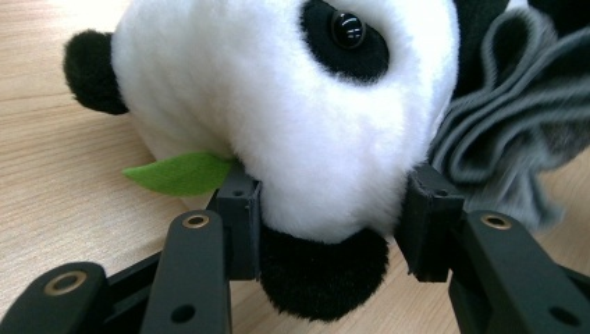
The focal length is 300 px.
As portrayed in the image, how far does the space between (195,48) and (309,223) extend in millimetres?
63

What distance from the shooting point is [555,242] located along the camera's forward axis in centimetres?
23.7

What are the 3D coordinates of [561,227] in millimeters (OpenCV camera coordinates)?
(222, 50, 250)

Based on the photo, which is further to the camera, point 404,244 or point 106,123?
point 106,123

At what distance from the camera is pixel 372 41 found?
91 millimetres

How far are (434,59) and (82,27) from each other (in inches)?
6.99

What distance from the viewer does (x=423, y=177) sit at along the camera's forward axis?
0.080m

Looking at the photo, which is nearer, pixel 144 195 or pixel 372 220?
pixel 372 220

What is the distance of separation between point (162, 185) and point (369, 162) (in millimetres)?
70

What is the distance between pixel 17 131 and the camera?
125mm

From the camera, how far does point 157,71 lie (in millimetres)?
91

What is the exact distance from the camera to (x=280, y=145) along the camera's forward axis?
7.8 cm

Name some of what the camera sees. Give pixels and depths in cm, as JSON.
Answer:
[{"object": "green felt leaf", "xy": [180, 171], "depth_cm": 10.0}, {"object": "panda plush", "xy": [292, 125], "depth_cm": 8.5}, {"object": "table", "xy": [54, 173], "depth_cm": 12.3}]

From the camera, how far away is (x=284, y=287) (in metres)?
0.078

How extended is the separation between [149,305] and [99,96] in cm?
8.9

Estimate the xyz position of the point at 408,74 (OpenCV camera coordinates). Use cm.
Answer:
(3.4, -2.8, 9.0)

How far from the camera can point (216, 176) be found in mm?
102

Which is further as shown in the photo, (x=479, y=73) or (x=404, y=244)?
(x=479, y=73)
